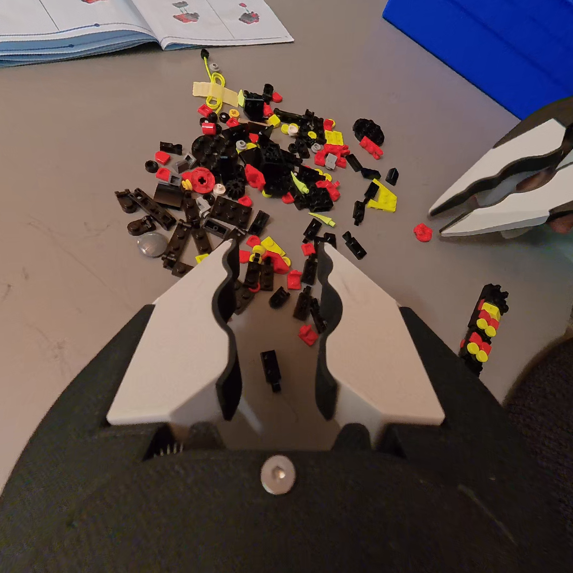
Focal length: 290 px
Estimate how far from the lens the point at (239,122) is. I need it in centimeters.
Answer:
Approximately 21.8 centimeters.
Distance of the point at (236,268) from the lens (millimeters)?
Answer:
I'd say 126 millimeters.
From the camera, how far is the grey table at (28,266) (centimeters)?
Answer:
Somewhere near 14.4 centimeters.
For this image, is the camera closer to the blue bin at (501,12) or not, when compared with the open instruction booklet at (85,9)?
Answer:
no
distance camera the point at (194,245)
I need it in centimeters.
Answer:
About 17.6 centimeters from the camera.
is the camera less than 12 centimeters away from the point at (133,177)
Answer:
no
